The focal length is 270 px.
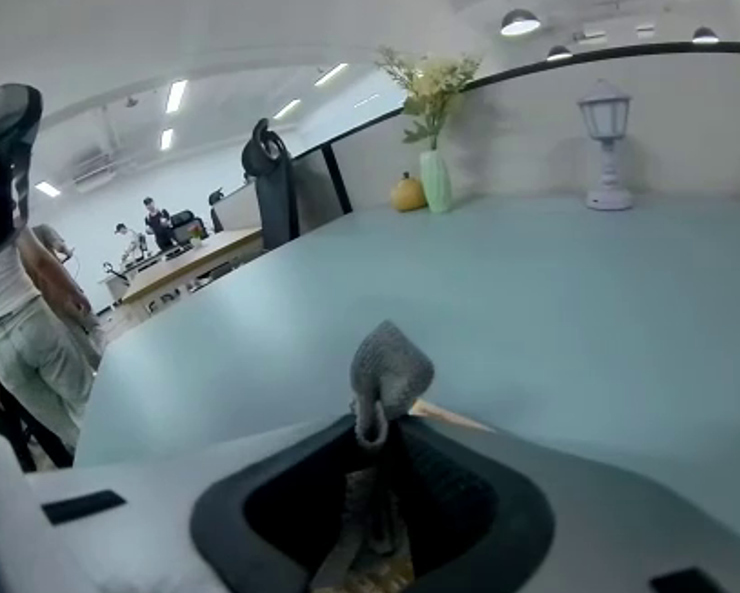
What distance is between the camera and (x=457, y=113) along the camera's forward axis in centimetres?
50.2

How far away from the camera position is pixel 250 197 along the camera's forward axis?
58.05 inches

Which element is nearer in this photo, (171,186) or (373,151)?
(373,151)

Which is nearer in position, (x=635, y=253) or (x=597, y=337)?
(x=597, y=337)

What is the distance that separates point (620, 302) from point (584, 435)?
128 mm

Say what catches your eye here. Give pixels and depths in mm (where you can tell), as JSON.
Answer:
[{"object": "grey textured cloth", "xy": [390, 370], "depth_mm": 104}, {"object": "pale blue table", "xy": [677, 311]}]

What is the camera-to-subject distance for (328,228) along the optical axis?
0.740 m

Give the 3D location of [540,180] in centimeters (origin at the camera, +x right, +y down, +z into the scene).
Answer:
(33.9, -22.7, 46.0)

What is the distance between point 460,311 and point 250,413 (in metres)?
0.196

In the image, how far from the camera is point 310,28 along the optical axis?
6.760 ft

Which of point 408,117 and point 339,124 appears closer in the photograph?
point 408,117

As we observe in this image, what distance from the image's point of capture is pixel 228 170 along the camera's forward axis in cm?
475.5

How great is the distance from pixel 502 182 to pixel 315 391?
1.808 feet

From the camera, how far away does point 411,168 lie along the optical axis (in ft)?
2.140

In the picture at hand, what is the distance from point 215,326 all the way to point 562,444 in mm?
417

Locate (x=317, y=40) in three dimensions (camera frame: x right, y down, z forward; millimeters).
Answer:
(-590, -2638, 2172)

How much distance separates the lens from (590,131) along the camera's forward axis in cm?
28.7

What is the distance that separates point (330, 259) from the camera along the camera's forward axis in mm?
482
